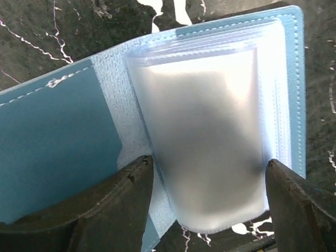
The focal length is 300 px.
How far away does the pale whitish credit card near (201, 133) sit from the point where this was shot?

about 129 millimeters

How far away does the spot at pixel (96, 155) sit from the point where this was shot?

about 139 millimeters

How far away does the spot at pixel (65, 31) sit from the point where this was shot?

about 134 millimeters

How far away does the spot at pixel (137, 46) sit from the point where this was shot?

about 131 millimeters

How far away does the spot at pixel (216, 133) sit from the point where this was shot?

about 129 millimeters

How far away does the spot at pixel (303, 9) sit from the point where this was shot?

about 135 millimeters

